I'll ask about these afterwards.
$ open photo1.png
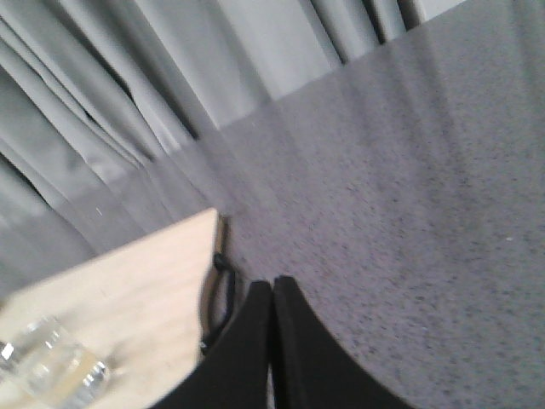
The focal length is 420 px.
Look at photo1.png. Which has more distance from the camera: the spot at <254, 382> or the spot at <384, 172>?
spot at <384, 172>
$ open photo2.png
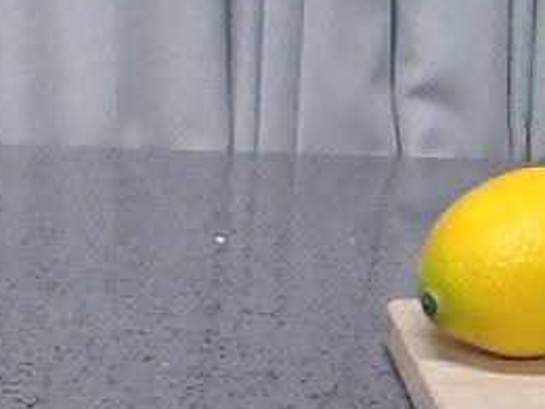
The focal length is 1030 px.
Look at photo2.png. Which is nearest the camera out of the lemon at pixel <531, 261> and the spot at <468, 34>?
lemon at pixel <531, 261>
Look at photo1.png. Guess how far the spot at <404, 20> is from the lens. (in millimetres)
690
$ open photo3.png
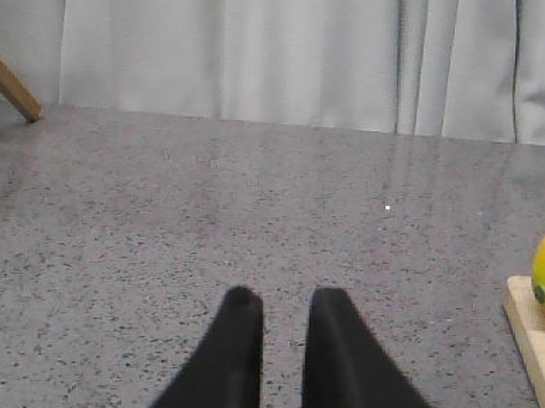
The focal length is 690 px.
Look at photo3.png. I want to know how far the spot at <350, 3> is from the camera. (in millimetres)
679
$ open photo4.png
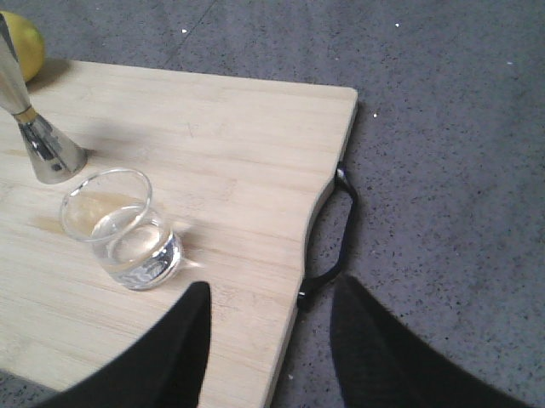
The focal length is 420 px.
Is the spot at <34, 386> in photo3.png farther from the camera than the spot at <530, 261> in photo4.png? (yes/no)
Yes.
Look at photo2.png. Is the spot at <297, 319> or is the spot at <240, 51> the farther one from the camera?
spot at <240, 51>
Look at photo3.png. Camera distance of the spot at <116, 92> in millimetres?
751
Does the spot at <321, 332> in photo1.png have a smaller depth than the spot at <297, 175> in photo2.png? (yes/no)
Yes.
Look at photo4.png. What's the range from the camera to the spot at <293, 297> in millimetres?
232
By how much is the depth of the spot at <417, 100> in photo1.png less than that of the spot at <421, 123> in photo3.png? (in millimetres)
246
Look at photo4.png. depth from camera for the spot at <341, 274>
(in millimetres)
257
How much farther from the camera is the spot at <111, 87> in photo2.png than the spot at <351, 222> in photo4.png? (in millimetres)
454
